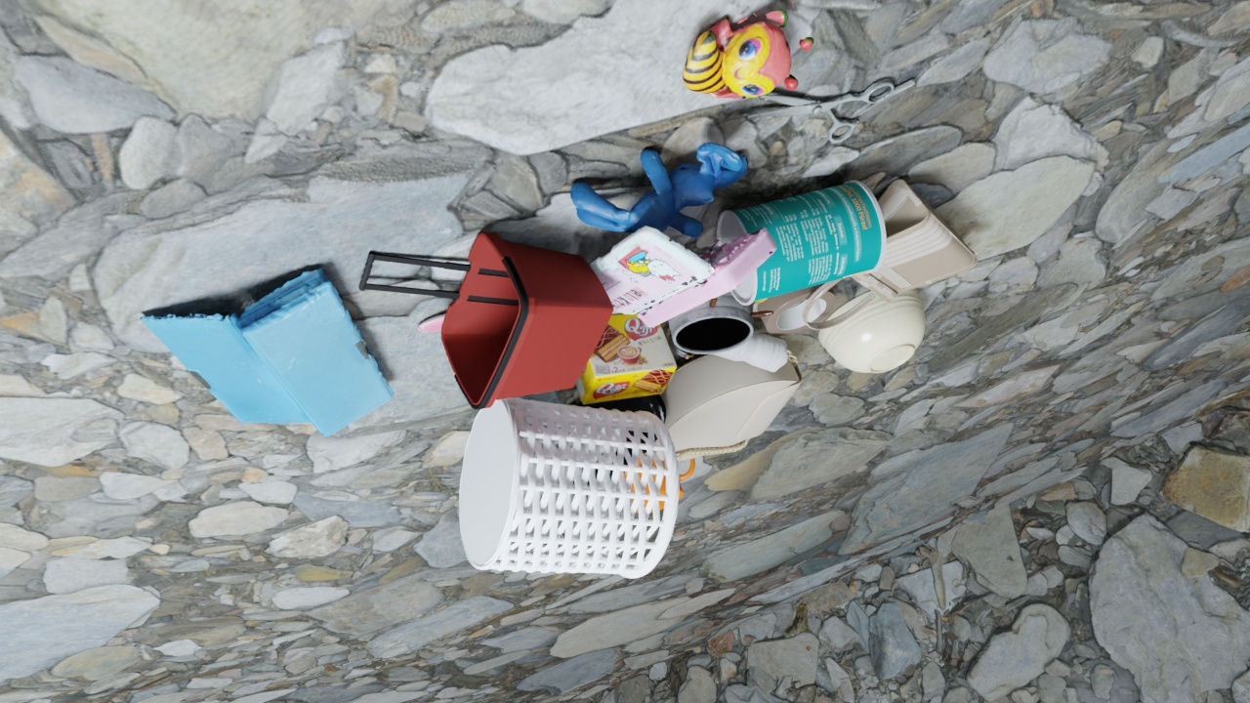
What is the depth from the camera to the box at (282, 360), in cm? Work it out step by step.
Edges: (142, 319), (392, 396)
True size parallel to the image plane ~ 25.5 cm
Size in the image = sqrt((392 - 142)**2 + (396 - 319)**2) = 262 px
Focal length ~ 900 px
Depth = focal length * true size / size in the image = 900 * 25.5 / 262 = 87.6 cm
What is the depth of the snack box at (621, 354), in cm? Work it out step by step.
Edges: (586, 365), (677, 366)
True size parallel to the image plane ~ 10.6 cm
Size in the image = sqrt((677 - 586)**2 + (366 - 365)**2) = 91 px
Depth = focal length * true size / size in the image = 900 * 10.6 / 91 = 104.8 cm
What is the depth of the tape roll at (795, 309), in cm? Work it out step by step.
Edges: (753, 317), (835, 295)
True size parallel to the image plane ~ 10.7 cm
Size in the image = sqrt((835 - 753)**2 + (317 - 295)**2) = 85 px
Depth = focal length * true size / size in the image = 900 * 10.7 / 85 = 113.3 cm
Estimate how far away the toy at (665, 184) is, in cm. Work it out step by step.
Edges: (571, 188), (746, 172)
True size parallel to the image plane ~ 16.1 cm
Size in the image = sqrt((746 - 571)**2 + (188 - 172)**2) = 176 px
Depth = focal length * true size / size in the image = 900 * 16.1 / 176 = 82.3 cm
